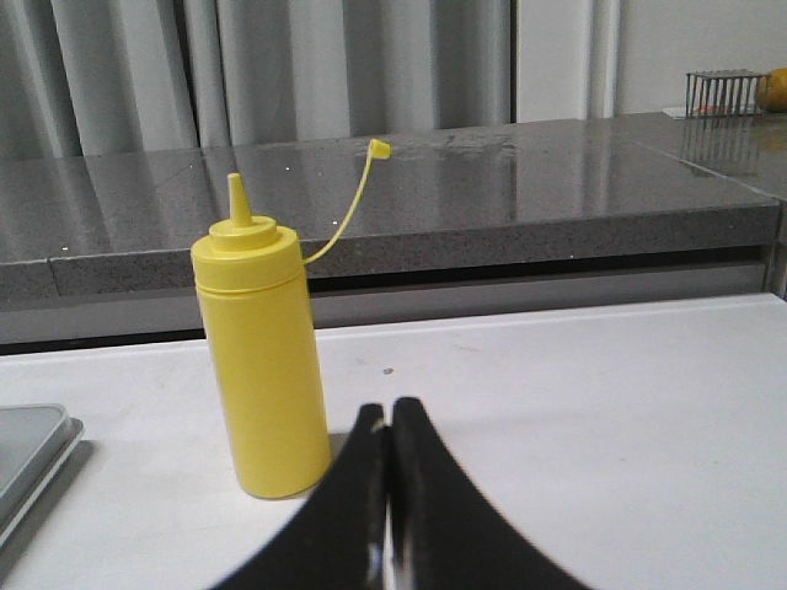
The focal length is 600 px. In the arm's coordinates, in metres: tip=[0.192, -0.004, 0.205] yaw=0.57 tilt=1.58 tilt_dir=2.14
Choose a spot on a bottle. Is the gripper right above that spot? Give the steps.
Bottle: at (252, 291)
Where the gripper would land: below the image
Offset right in the image ~ -0.084 m
Offset up in the image ~ 0.207 m
Image right, in the arm's axes = (cos(yaw), sin(yaw)) = (cos(0.57), sin(0.57)) = (0.842, 0.540)
Image up, in the arm's axes = (-sin(yaw), cos(yaw)) = (-0.540, 0.842)
Move = offset right * image right + offset up * image up = -0.084 * (0.842, 0.540) + 0.207 * (-0.540, 0.842) = (-0.183, 0.129) m
Goal = tip + move = (0.192, -0.004) + (-0.183, 0.129) = (0.009, 0.125) m
Distance to move = sqrt((-0.183)**2 + 0.129**2) = 0.224 m
Lined up (within 0.02 m)? 0.224 >= 0.02, so no
